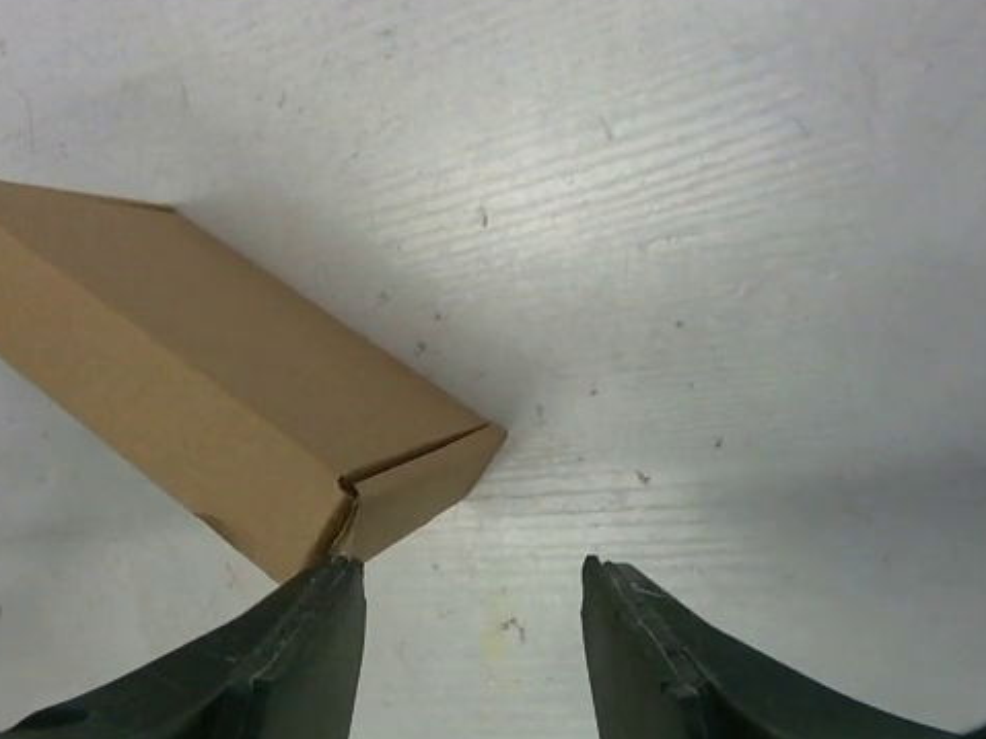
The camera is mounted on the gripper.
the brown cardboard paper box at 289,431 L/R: Left.
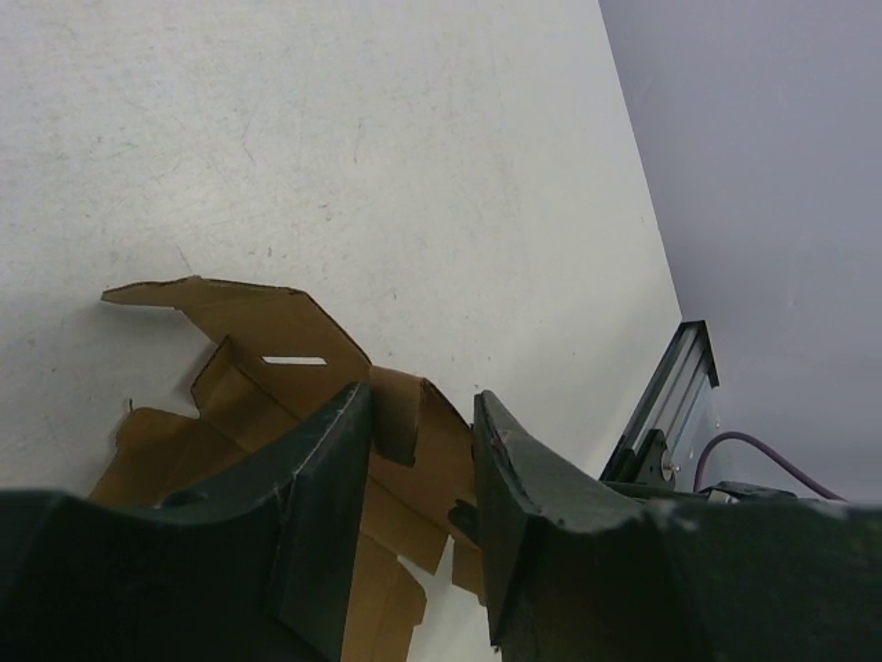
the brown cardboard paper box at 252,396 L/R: Left.
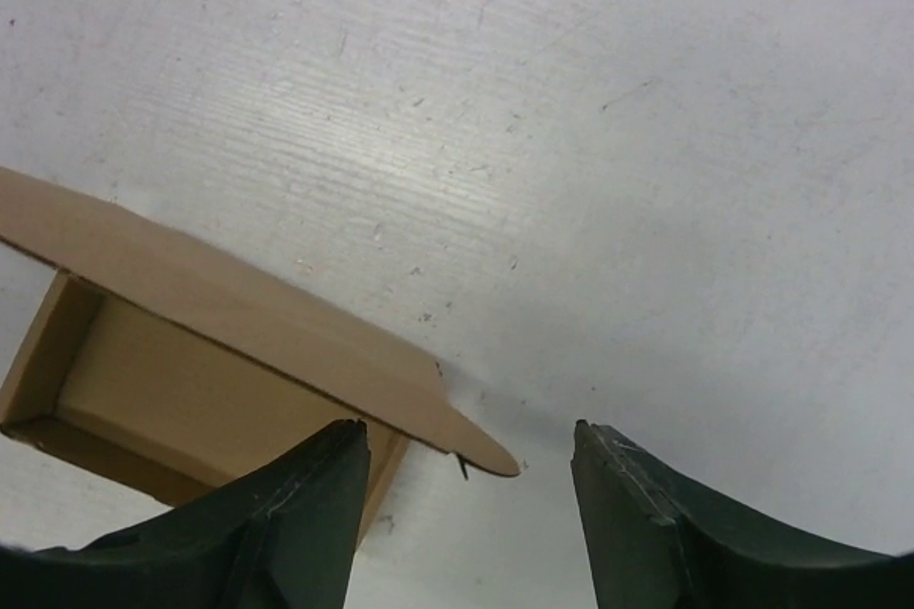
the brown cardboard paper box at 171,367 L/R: Left.
